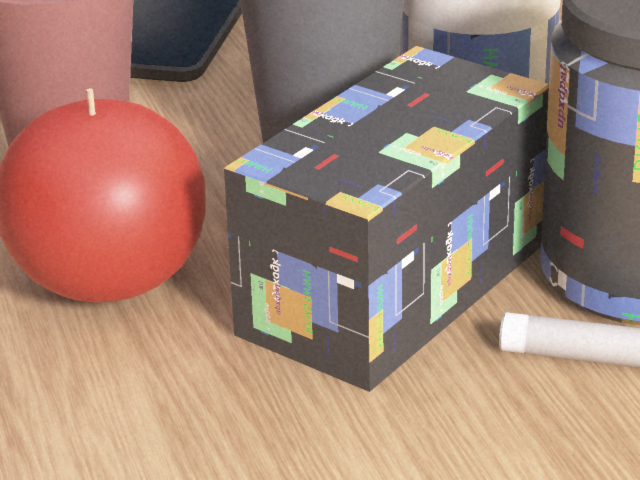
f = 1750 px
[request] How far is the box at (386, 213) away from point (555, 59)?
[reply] around 9.3 centimeters
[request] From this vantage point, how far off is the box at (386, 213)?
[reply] around 61.3 centimeters
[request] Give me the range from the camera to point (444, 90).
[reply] around 68.5 centimeters
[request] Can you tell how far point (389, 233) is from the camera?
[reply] around 61.9 centimeters
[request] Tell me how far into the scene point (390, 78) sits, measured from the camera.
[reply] around 69.5 centimeters
